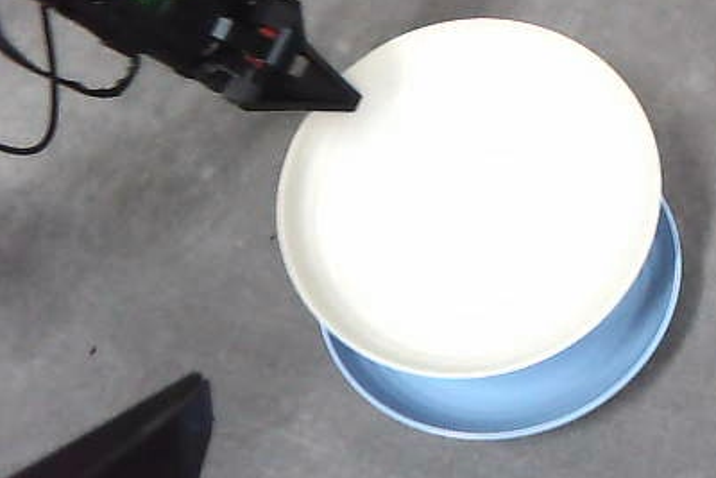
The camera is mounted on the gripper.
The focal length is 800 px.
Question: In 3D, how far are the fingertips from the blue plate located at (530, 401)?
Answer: 0.293 metres, roughly.

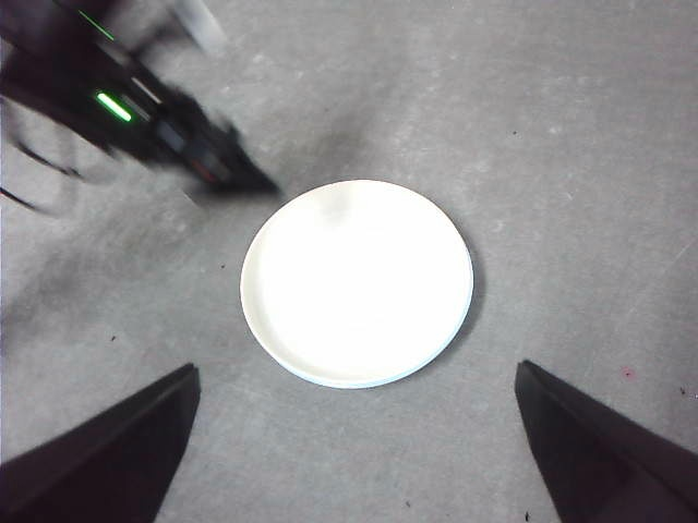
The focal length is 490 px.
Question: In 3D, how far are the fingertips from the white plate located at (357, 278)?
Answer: 0.336 metres, roughly.

